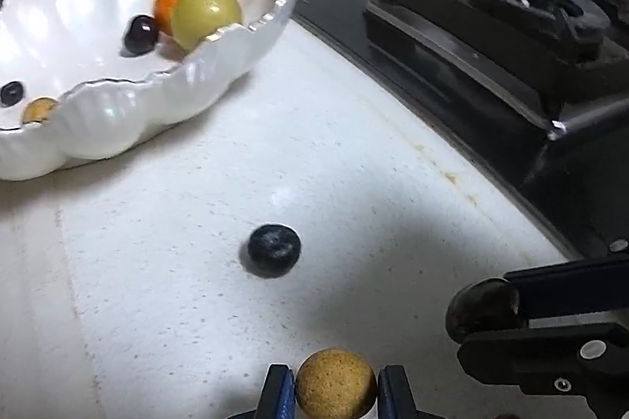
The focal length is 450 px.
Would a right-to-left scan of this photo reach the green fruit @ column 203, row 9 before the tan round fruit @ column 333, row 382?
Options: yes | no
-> no
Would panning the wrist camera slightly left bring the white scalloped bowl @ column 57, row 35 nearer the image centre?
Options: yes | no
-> yes
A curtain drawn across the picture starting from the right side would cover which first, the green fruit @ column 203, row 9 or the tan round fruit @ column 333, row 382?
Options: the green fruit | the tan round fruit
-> the tan round fruit
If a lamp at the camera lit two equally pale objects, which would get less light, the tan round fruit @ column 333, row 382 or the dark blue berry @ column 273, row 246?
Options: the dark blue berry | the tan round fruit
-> the dark blue berry
